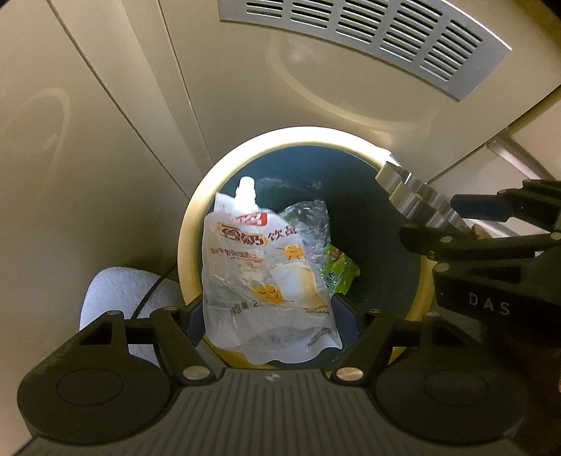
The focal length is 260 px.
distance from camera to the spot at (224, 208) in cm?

16.6 cm or so.

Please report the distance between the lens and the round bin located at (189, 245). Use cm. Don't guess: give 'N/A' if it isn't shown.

The camera is 21.2 cm from the round bin located at (189, 245).

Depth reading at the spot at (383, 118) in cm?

Roughly 24.6 cm.

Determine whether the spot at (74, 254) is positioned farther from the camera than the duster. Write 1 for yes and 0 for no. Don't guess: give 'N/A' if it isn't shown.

N/A

